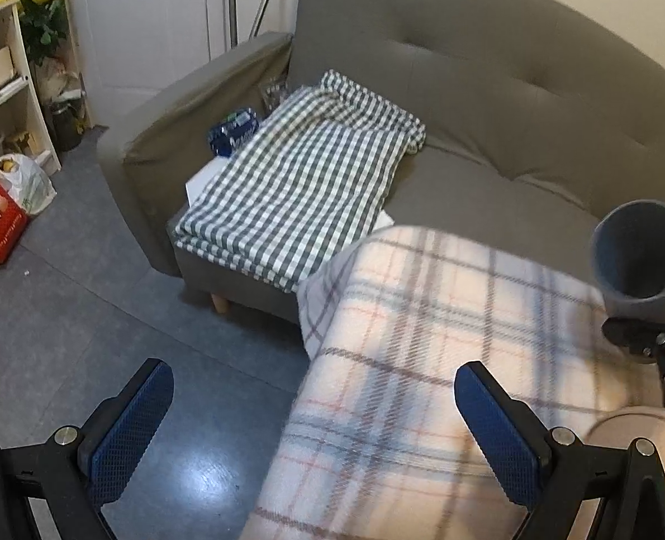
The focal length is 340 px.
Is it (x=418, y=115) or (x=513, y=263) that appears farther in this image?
(x=418, y=115)

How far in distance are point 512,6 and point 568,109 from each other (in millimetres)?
259

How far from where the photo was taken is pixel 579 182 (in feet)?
2.174

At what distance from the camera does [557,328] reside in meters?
0.208

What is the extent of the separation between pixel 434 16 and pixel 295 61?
35.5 cm

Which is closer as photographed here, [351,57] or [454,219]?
[454,219]

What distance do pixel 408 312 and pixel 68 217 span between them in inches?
47.48

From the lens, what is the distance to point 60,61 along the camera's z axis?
0.994m

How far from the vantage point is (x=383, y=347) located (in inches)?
7.41

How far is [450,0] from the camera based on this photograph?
53.4 cm

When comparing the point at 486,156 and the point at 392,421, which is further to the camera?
the point at 486,156

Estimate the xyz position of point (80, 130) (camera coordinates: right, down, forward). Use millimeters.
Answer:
(-1213, -680, 1235)

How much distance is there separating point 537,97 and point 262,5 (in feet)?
2.355

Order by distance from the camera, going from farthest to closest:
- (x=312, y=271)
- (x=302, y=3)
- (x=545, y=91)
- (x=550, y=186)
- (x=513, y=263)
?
(x=550, y=186) > (x=302, y=3) > (x=545, y=91) > (x=312, y=271) > (x=513, y=263)

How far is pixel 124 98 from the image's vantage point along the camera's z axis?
114.3 cm

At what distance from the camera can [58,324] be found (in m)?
0.677

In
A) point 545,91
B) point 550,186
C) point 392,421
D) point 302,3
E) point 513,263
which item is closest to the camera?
point 392,421

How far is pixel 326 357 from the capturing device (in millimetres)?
182

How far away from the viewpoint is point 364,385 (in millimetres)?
173

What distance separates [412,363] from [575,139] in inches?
29.95

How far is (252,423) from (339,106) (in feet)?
2.196

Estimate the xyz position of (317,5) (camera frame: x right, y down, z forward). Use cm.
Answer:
(-2.5, -61.7, 62.8)

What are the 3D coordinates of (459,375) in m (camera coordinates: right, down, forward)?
(0.043, 0.035, 0.107)
